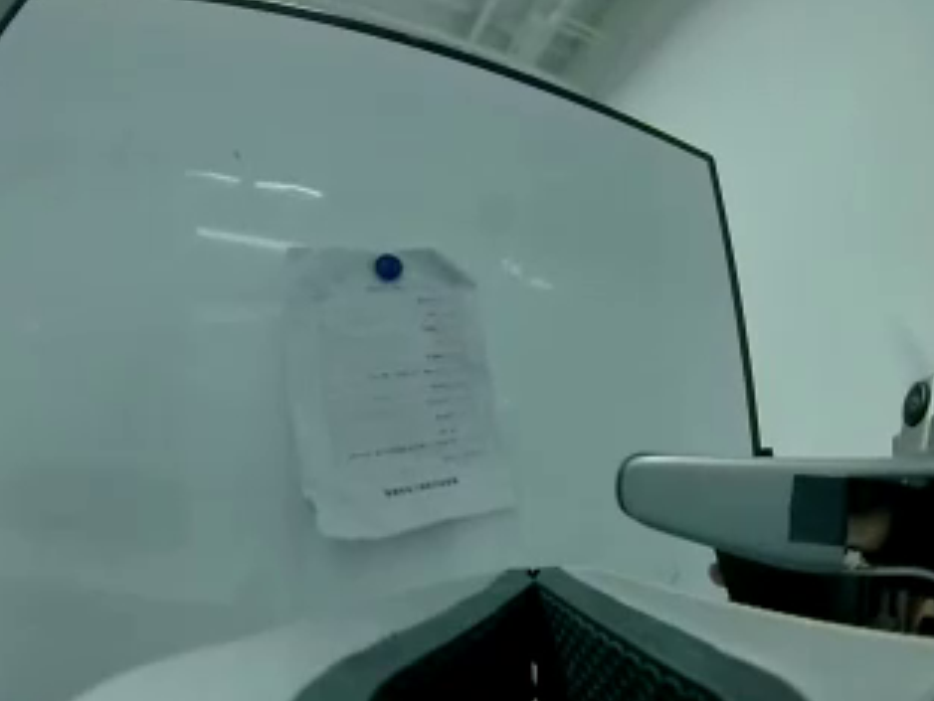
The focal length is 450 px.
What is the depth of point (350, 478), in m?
0.41
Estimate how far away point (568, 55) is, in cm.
232.5
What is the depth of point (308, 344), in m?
0.43
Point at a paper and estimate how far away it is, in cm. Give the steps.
Location: (389, 383)
Endpoints: (362, 251), (416, 529)
Size in the image = √((416 − 362)² + (529 − 251)²) = 283 px
Real size ≈ 30.2 cm
Depth = focal length × real size / size in the image = 450 × 30.2 / 283 = 48.0 cm
